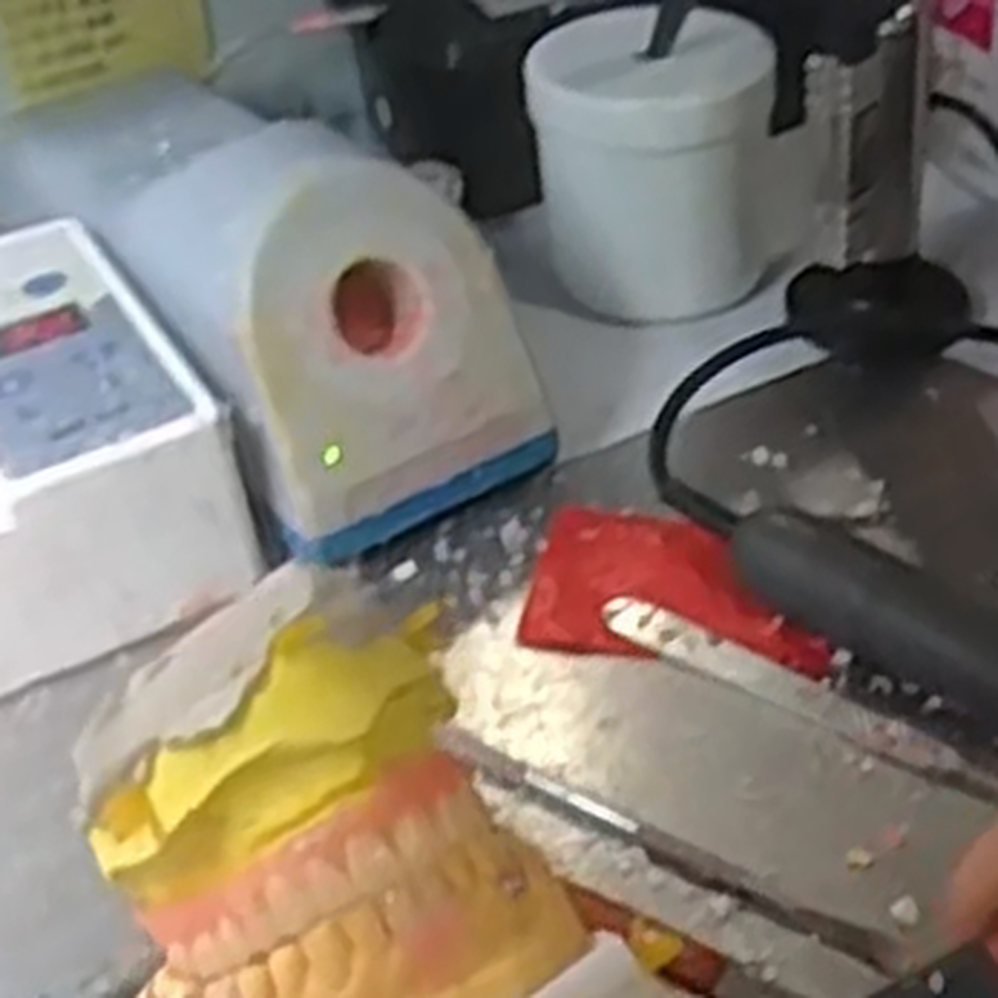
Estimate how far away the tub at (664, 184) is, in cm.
55.9
